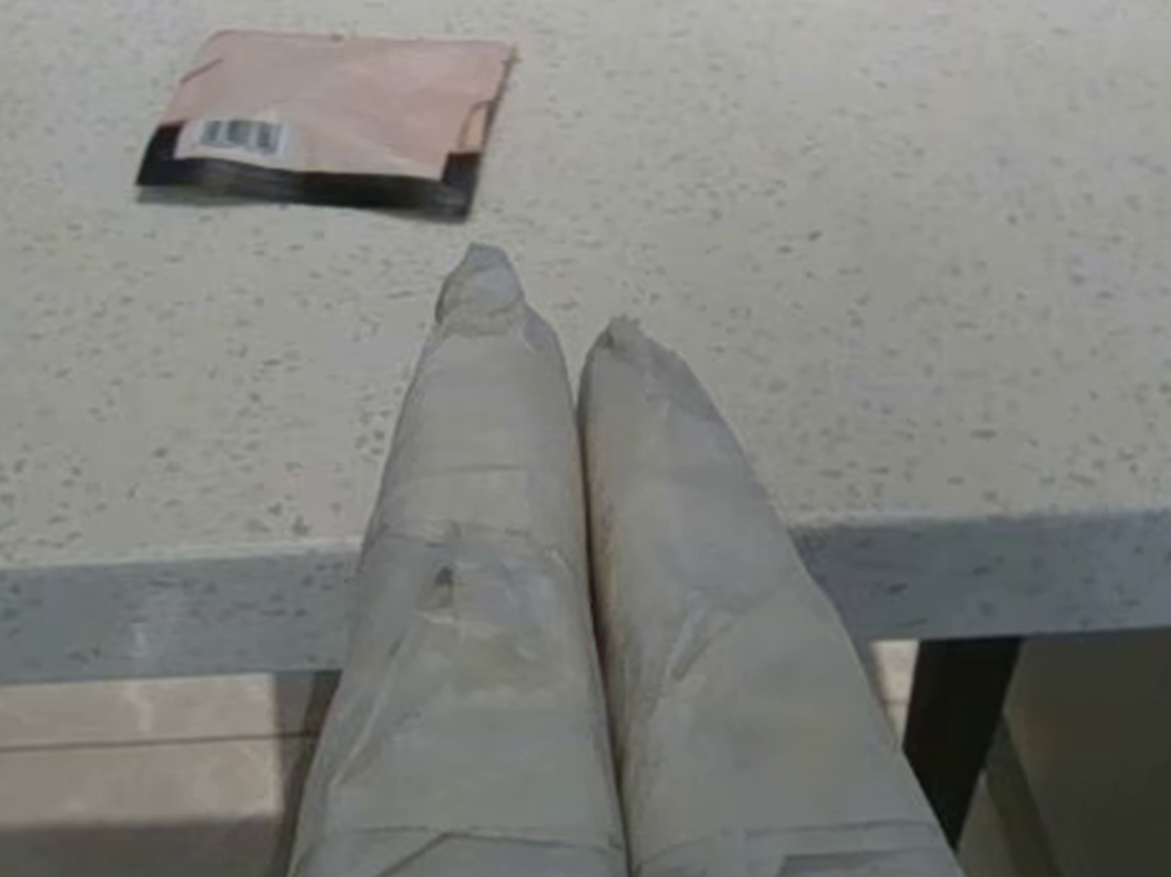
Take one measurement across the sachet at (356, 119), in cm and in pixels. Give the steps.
Physical size: about 9.2 cm
Opposite edges: (170, 101), (492, 133)
Apparent size = sqrt((492 - 170)^2 + (133 - 101)^2) = 324 px
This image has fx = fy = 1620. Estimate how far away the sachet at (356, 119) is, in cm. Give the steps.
Depth = focal length * physical size / apparent size = 1620 * 9.2 / 324 = 46.0 cm
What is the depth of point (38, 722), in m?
1.40
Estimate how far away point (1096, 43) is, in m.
0.47
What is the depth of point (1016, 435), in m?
0.35
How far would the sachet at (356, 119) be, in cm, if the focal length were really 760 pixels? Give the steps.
Depth = focal length * physical size / apparent size = 760 * 9.2 / 324 = 21.6 cm
